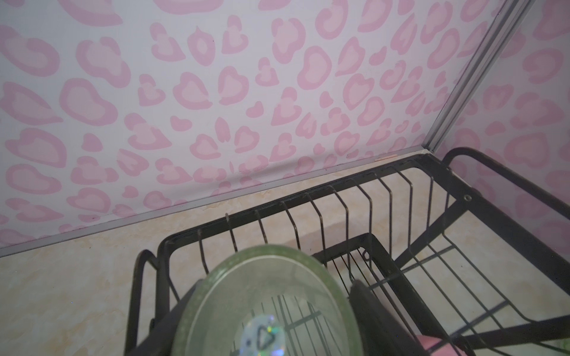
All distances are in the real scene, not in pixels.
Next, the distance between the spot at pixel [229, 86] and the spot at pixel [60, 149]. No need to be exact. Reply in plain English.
distance from the spot at pixel [229, 86] to the spot at pixel [60, 149] is roughly 31 cm
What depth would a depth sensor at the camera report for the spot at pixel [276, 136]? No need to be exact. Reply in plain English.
The distance from the camera to the spot at pixel [276, 136] is 46 cm.
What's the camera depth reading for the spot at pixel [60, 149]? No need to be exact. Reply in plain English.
The camera is separated from the spot at pixel [60, 149] by 35 cm.
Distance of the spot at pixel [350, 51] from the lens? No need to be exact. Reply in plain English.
The distance from the camera to the spot at pixel [350, 51] comes out to 38 cm.
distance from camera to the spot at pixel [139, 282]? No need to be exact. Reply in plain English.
The spot at pixel [139, 282] has a depth from the camera of 11 cm.
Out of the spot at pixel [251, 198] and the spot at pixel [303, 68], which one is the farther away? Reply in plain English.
In this photo, of the spot at pixel [251, 198] and the spot at pixel [303, 68], the more distant one is the spot at pixel [251, 198].
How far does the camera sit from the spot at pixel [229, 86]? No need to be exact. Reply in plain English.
The depth of the spot at pixel [229, 86] is 36 cm.
